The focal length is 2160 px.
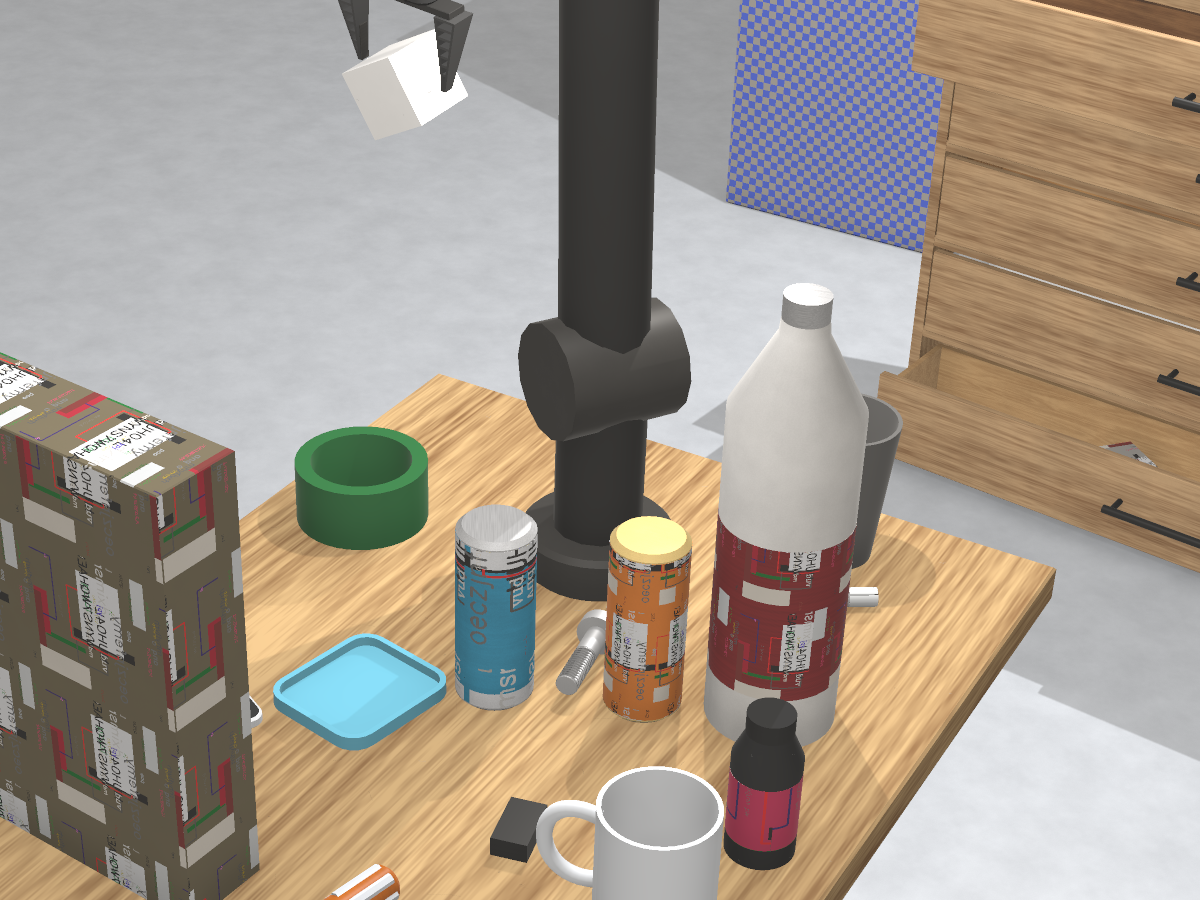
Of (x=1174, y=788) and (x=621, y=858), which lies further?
(x=1174, y=788)

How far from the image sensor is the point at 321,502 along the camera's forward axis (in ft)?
5.191

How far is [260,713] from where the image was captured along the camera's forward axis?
4.635 ft

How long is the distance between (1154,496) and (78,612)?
180.0cm

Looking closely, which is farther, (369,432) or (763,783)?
(369,432)

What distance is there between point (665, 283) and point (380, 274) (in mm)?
446

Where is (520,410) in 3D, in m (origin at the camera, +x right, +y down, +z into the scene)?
(-0.066, -0.033, 1.782)

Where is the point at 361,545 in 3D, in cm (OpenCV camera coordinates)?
(-17.6, 7.1, 159.3)

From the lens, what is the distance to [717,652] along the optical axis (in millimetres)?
1400

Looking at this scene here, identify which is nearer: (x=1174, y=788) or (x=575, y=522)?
(x=575, y=522)

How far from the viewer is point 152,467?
1125mm

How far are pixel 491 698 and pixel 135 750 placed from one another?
287 millimetres

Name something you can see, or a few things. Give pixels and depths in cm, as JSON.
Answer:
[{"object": "block", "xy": [402, 86], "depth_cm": 166.4}, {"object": "bottle", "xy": [786, 524], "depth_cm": 132.1}]

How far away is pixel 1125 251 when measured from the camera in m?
2.715

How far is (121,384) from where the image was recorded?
9.996 feet

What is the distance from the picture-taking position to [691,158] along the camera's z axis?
12.510ft

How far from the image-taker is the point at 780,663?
1.375 metres

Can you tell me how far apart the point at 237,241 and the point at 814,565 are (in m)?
2.273
